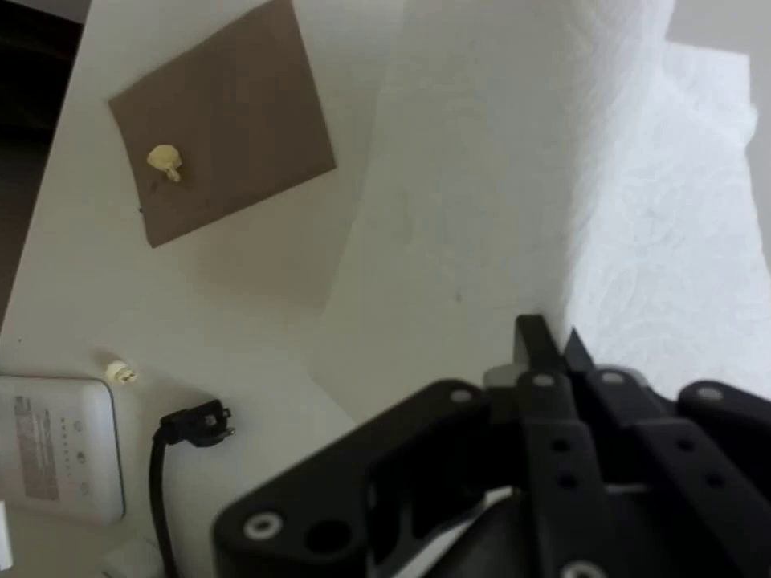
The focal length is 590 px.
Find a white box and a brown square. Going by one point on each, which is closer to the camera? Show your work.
White box: at (63, 449), depth ≈ 46.8 cm
Brown square: at (236, 120), depth ≈ 36.1 cm
Depths: 36.1 < 46.8
Closer: brown square
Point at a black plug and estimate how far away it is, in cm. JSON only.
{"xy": [197, 424], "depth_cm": 38.0}
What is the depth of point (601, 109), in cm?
15.6
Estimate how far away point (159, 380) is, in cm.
41.9
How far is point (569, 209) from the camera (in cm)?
16.0
